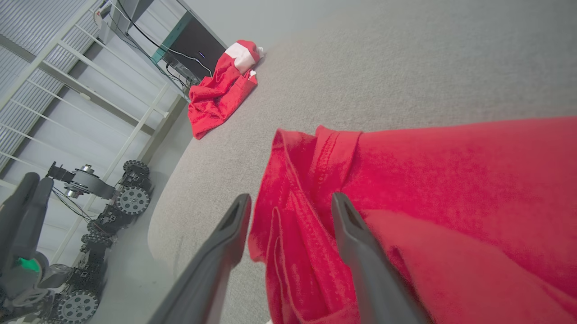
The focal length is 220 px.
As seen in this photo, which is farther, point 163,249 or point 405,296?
point 163,249

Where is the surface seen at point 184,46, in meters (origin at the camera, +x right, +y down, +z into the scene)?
(-0.677, -0.877, 1.433)

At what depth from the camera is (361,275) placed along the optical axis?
0.070 meters

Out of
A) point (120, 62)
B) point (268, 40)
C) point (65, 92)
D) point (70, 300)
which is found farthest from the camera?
point (120, 62)

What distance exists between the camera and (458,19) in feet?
0.533

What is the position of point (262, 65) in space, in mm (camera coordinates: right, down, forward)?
(-50, -220, 423)

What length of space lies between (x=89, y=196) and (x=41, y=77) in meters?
0.973

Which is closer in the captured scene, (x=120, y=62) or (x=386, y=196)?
(x=386, y=196)

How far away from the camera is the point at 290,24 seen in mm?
710

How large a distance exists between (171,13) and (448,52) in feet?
9.743

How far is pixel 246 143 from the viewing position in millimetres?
287

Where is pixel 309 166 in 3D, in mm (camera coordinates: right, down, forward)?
(13, -8, 129)

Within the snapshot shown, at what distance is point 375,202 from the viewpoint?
0.374 feet

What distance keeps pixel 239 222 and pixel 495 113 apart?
144mm

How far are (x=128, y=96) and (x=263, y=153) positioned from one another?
2.360 m

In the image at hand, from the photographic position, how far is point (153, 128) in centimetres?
214.0

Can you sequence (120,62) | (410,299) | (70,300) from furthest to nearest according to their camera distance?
(120,62) → (70,300) → (410,299)

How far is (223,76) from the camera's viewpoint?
423 mm

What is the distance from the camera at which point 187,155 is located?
0.448 metres

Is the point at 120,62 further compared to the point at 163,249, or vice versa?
the point at 120,62

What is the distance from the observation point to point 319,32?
0.326 meters

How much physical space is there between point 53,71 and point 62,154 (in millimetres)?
643

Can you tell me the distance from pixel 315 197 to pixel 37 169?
236.7 cm
